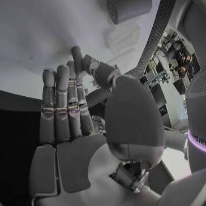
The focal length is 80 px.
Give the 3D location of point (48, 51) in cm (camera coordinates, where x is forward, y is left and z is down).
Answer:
(8.8, 8.5, -6.4)

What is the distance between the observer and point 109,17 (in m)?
0.090

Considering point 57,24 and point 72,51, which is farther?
point 72,51

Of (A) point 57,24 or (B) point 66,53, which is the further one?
(B) point 66,53

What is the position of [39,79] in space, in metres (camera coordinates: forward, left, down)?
(0.127, 0.141, -0.038)

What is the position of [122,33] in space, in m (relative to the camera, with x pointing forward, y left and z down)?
(0.128, -0.044, -0.114)

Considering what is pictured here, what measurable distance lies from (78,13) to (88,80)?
0.186 m

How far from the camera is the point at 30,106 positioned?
214 mm

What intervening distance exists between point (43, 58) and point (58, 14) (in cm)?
6.8

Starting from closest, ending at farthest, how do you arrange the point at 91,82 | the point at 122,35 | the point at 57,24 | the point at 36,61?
the point at 57,24, the point at 36,61, the point at 122,35, the point at 91,82

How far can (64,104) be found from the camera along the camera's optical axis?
0.082m

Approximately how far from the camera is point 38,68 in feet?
0.335

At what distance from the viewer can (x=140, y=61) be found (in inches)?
12.18

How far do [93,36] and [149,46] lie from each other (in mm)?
240

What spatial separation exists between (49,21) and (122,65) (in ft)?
0.816

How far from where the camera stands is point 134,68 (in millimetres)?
358

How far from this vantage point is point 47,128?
0.226 ft

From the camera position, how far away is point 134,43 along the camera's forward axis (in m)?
0.166

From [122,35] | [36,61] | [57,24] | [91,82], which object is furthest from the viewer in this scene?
[91,82]

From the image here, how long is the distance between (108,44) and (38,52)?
0.138 m

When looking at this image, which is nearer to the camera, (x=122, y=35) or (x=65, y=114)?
(x=65, y=114)

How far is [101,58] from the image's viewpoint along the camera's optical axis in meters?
0.176

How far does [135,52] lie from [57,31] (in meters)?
0.230
